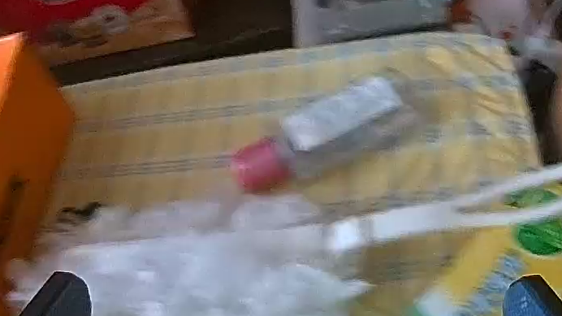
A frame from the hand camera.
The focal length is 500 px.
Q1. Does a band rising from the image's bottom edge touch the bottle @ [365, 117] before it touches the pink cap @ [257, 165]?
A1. no

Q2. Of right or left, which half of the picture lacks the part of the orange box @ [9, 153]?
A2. right

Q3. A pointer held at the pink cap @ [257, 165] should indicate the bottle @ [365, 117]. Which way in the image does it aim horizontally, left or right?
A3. right

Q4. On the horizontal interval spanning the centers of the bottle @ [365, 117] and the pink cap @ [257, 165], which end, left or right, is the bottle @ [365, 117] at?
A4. right

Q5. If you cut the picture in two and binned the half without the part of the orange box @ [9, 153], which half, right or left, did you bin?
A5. right

